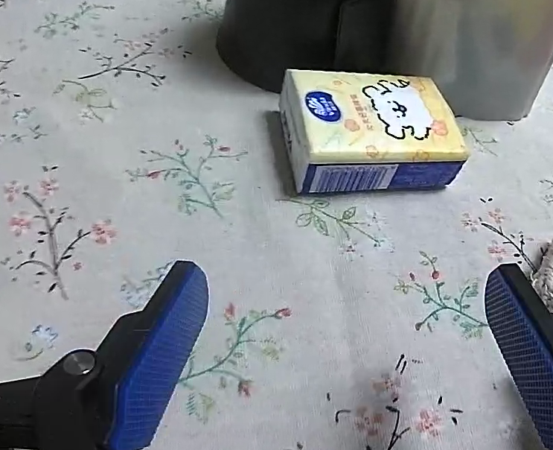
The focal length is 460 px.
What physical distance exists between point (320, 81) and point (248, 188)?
55mm

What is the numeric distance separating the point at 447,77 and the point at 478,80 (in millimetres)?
17

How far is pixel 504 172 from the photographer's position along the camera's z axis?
21.3 centimetres

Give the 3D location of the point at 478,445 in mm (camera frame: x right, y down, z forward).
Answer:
(65, 79, 135)

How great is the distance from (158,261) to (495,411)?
0.132 metres

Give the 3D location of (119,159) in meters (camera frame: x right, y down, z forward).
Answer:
(-0.067, -0.025, 0.186)

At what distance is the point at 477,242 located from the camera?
0.611 feet

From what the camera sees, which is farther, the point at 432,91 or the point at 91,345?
the point at 432,91

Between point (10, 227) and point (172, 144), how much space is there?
0.079 metres

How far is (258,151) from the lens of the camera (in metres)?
0.199

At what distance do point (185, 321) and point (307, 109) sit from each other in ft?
0.343

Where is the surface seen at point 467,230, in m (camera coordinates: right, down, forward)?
(0.083, 0.004, 0.189)

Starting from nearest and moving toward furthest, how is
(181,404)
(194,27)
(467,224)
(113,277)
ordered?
(181,404) → (113,277) → (467,224) → (194,27)

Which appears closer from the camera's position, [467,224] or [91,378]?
[91,378]

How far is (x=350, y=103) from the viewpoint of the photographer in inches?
7.28

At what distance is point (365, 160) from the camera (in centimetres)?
17.4

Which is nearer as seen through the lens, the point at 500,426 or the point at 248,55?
the point at 500,426

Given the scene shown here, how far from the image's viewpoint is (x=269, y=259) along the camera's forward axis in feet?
0.558

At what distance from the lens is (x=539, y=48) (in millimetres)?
196

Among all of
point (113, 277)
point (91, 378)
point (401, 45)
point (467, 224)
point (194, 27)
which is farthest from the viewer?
point (194, 27)

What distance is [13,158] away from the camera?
17.7 centimetres

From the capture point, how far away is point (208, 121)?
0.674ft

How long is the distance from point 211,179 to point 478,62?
0.143 metres
